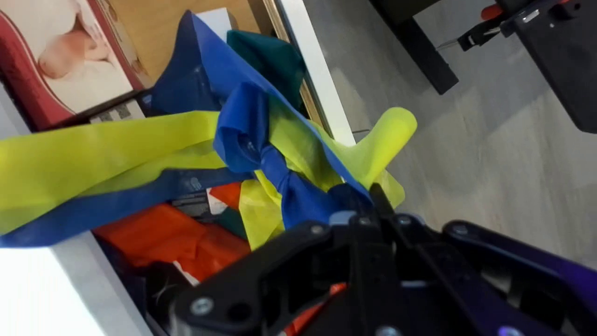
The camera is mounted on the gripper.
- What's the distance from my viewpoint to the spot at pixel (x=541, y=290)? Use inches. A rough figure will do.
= 4
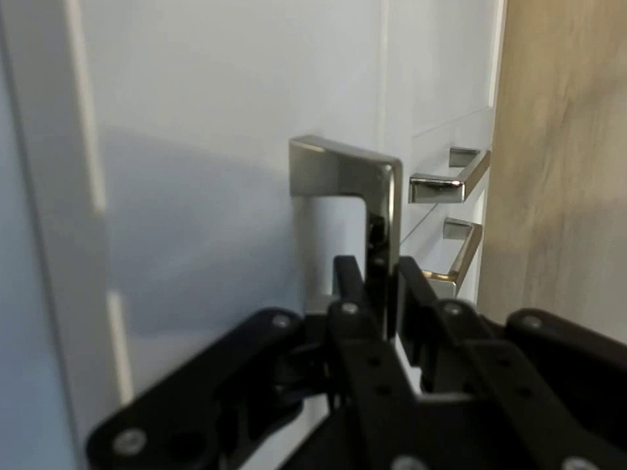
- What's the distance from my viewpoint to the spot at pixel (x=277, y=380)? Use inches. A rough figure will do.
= 5
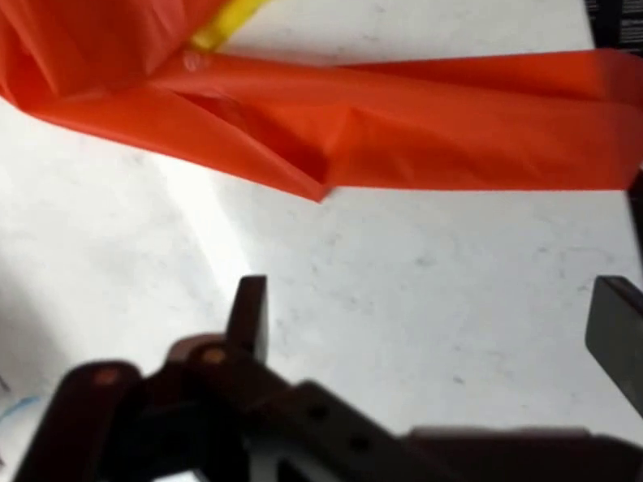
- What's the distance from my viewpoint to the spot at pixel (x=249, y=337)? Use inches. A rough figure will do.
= 5
